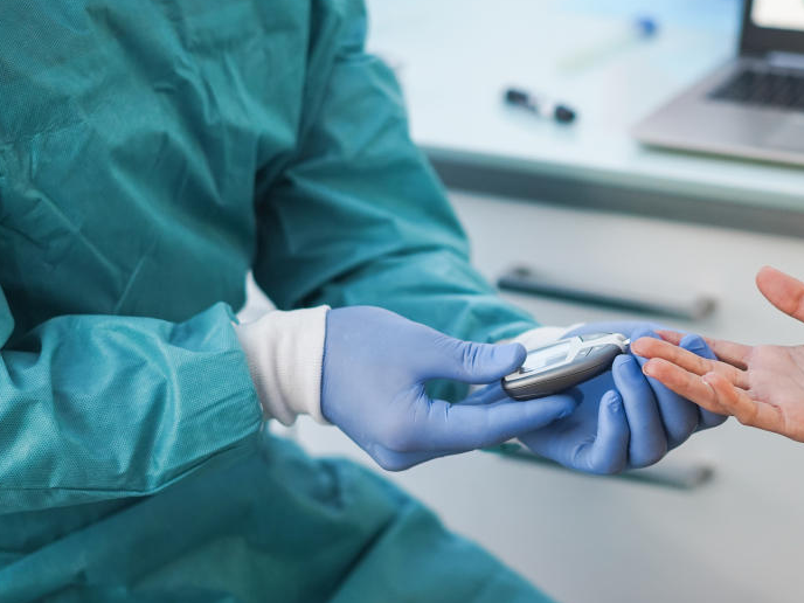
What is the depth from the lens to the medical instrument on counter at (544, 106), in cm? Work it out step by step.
Edges: (502, 93), (577, 119)
Actual span parallel to the image plane: about 7.9 cm
Apparent span = sqrt((577 - 502)^2 + (119 - 93)^2) = 79 px
Focal length: about 1380 px
Distance from the camera = focal length * actual span / apparent span = 1380 * 7.9 / 79 = 138.0 cm
